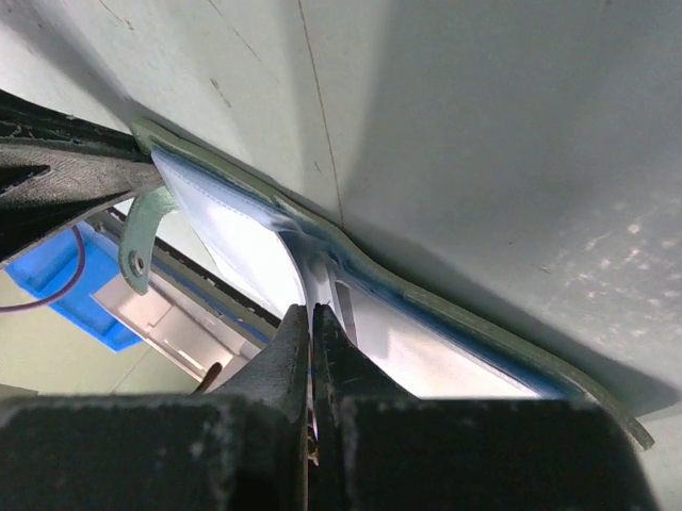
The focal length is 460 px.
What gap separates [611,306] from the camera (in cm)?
7.8

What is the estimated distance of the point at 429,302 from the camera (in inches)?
4.29

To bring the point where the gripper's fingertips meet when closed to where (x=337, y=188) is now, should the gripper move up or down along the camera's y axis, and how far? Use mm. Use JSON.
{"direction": "up", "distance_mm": 33}

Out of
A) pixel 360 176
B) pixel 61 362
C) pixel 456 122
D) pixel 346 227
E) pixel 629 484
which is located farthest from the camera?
pixel 61 362

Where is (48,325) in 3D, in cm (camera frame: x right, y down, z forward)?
(-91.2, 21.8, 136.6)

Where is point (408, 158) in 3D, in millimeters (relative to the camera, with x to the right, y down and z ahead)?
(11, -17, 79)

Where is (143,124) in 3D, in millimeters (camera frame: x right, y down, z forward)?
(-60, -40, 136)

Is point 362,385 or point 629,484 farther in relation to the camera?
point 362,385

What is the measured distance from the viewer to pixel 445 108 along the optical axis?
0.065 meters

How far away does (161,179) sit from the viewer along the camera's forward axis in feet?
0.524

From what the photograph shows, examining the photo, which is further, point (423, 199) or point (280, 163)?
point (280, 163)

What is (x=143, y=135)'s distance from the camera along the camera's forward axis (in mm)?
141

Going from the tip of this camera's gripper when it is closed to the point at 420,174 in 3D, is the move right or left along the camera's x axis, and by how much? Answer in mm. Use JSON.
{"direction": "right", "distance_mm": 23}

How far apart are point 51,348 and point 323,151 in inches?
63.34

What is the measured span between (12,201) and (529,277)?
0.152 m

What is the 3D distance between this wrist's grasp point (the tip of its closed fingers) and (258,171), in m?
0.051

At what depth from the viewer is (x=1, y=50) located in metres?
0.178

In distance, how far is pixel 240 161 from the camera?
0.122m

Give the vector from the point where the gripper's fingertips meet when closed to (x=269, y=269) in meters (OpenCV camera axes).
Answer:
(-0.017, -0.013, 0.017)

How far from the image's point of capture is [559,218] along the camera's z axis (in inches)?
2.74

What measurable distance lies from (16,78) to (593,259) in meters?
0.237

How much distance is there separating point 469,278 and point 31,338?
1.600m

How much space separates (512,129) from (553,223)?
0.058 feet

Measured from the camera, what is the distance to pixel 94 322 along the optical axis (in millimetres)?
707

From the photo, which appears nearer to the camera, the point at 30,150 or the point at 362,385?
the point at 362,385

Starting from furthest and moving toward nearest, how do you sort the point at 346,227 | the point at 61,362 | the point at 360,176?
the point at 61,362 > the point at 346,227 > the point at 360,176

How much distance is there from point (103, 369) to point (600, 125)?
1715 millimetres
